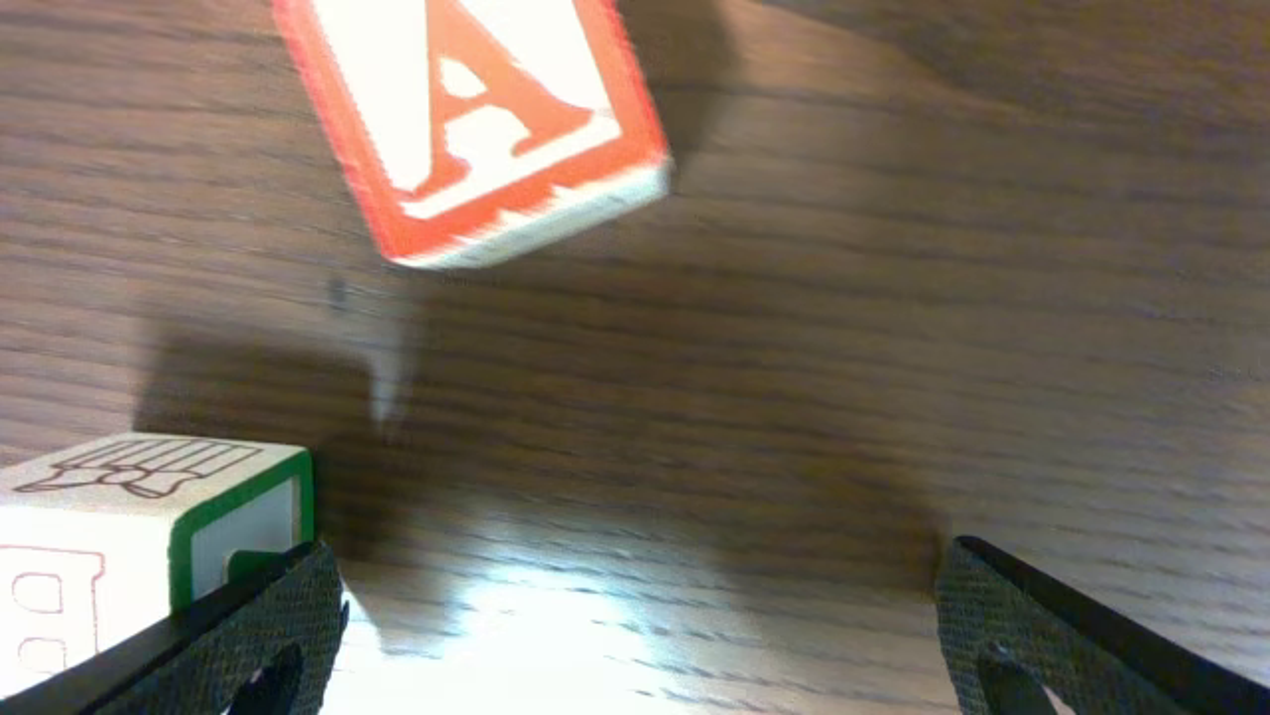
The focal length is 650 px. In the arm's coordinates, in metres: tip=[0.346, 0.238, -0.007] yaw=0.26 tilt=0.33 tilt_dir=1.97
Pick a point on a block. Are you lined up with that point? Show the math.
Block: pixel (133, 509)
Where the gripper would land: (629, 577)
Offset right in the image ≈ -0.055 m
Offset up in the image ≈ 0.020 m
Image right, in the arm's axes = (cos(yaw), sin(yaw)) = (cos(0.26), sin(0.26)) = (0.966, 0.257)
Image up, in the arm's axes = (-sin(yaw), cos(yaw)) = (-0.257, 0.966)
Move = offset right * image right + offset up * image up = -0.055 * (0.966, 0.257) + 0.020 * (-0.257, 0.966) = (-0.058, 0.005) m
Target = tip + move = (0.346, 0.238) + (-0.058, 0.005) = (0.288, 0.243) m
Length of the move = sqrt((-0.058)^2 + 0.005^2) = 0.058 m
Lined up (within 0.02 m)? 0.058 >= 0.02, so no
